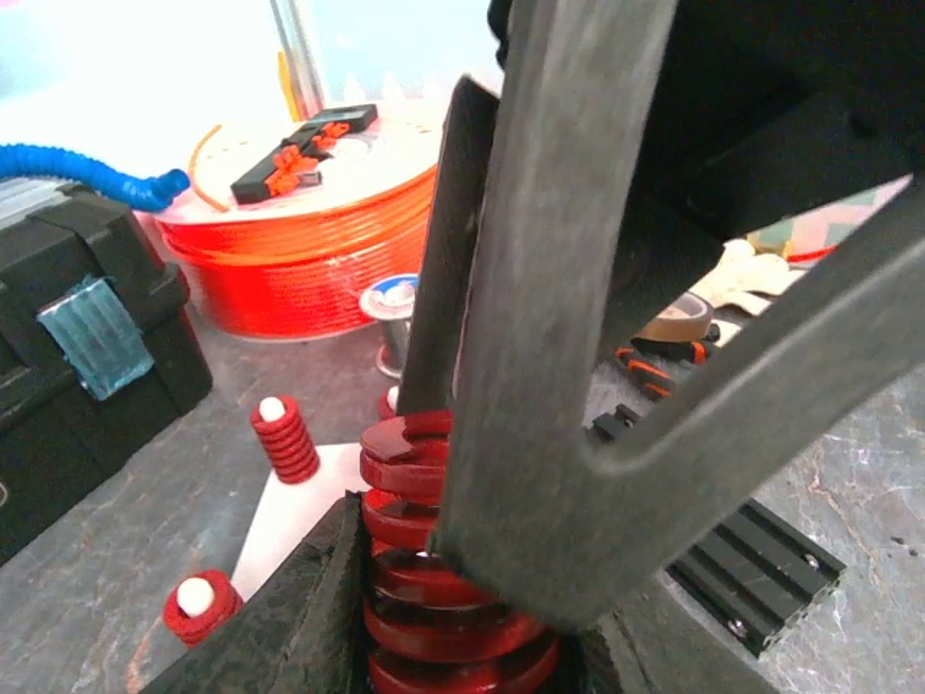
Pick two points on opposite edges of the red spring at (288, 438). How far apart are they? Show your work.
Real span ≈ 2.8 cm
Opposite edges: (266, 450), (307, 429)
Apparent span = √((307 - 266)² + (450 - 429)²) = 46 px
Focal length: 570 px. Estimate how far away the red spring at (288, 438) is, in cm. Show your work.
Depth = focal length · real span / apparent span = 570 · 2.8 / 46 = 34.7 cm
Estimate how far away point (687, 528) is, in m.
0.057
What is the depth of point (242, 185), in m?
0.491
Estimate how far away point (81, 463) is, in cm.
39.4
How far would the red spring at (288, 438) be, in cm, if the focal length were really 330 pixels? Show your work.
Depth = focal length · real span / apparent span = 330 · 2.8 / 46 = 20.1 cm
